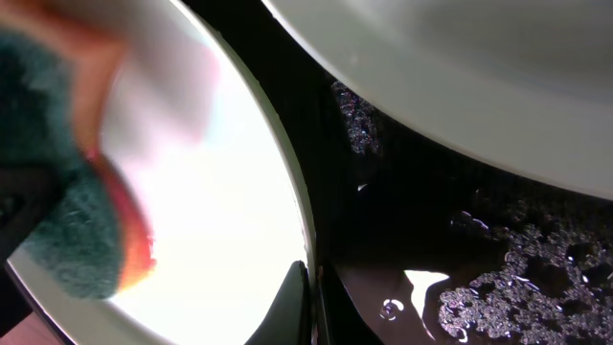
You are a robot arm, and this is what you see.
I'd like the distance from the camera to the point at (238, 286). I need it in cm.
Its depth is about 11.9 cm.

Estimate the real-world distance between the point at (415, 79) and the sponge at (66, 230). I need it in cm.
Around 15.4 cm, point to point.

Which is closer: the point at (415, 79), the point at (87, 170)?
I'd say the point at (415, 79).

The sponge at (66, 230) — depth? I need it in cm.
Estimated at 13.6 cm.

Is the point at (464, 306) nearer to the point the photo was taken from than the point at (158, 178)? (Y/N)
Y

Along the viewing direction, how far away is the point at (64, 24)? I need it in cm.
About 10.2 cm from the camera.

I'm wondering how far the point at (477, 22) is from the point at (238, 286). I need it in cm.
I'd say 11.1 cm.

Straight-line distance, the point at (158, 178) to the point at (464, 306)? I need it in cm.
Best guess: 11.3 cm.

